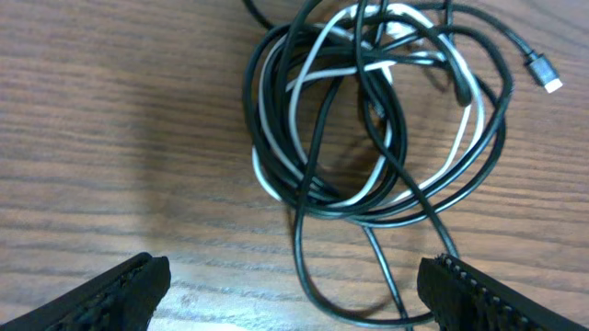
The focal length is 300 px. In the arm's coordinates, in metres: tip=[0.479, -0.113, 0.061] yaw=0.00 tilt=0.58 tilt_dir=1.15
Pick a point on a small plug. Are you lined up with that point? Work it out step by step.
Small plug: at (543, 72)
Going straight down, the gripper lands at: (262, 237)
Gap right in the image ≈ 0.192 m
Gap up in the image ≈ 0.108 m
Image right, in the arm's axes = (cos(yaw), sin(yaw)) = (cos(0.00), sin(0.00)) = (1.000, 0.000)
Image up, in the arm's axes = (-sin(yaw), cos(yaw)) = (0.000, 1.000)
Move = gap right * image right + gap up * image up = 0.192 * (1.000, 0.000) + 0.108 * (0.000, 1.000) = (0.192, 0.108) m
New position = tip + move = (0.479, -0.113) + (0.192, 0.108) = (0.671, -0.005) m
Distance to move = sqrt(0.192^2 + 0.108^2) = 0.220 m
Lined up (within 0.02 m)? 0.220 >= 0.02, so no
